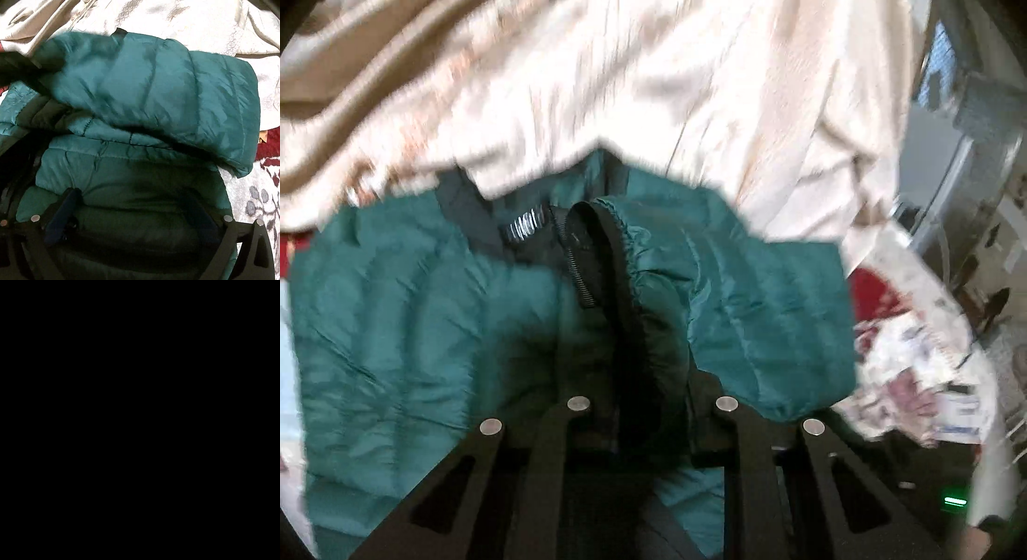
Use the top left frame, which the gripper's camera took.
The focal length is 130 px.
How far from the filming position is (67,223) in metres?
0.068

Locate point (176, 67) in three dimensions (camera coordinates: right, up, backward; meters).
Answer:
(0.037, 0.075, -0.117)

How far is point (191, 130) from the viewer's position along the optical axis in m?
0.105

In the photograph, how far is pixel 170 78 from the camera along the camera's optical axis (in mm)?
114

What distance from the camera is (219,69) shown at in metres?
0.116

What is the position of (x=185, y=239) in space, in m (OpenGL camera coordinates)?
(0.031, -0.063, -0.065)

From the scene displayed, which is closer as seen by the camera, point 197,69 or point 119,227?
point 119,227

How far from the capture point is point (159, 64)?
0.396 ft

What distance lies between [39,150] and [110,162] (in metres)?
0.087

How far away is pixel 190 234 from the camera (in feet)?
0.219

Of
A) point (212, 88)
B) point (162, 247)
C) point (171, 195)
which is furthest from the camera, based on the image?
point (212, 88)

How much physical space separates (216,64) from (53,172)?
0.678 ft

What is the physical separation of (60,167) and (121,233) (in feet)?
0.255

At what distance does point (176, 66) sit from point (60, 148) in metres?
0.145

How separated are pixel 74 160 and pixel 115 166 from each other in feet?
0.129

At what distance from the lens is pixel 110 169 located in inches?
4.02

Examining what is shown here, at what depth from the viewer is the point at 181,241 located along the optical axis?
0.064 metres

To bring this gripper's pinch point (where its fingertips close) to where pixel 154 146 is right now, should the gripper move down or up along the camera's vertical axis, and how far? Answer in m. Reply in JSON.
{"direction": "up", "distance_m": 0.042}

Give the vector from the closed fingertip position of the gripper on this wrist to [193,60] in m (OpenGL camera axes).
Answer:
(0.073, 0.142, -0.003)

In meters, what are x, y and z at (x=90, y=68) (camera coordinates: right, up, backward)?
(-0.045, 0.070, -0.109)

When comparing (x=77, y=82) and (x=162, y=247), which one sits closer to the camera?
(x=162, y=247)

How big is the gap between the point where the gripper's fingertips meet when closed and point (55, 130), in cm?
10.4

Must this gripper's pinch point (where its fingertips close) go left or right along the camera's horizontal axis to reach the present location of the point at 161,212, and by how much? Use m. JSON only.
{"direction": "right", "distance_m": 0.025}

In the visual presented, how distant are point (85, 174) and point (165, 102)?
0.298ft

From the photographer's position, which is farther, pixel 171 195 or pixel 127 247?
pixel 171 195

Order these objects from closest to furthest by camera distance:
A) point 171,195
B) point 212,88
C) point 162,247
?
point 162,247, point 171,195, point 212,88

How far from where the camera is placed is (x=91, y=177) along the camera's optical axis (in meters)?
0.097
